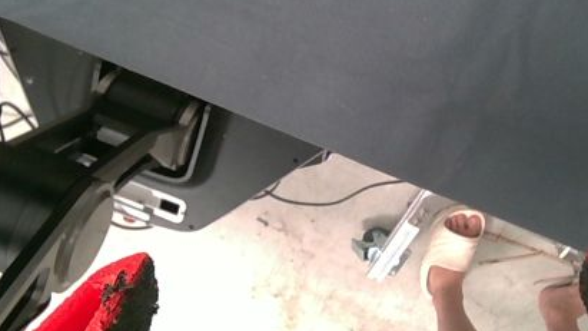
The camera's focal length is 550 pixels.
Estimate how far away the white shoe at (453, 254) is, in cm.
125.3
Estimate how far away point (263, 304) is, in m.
1.67
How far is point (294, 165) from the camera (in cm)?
103.0
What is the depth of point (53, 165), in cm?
58.3
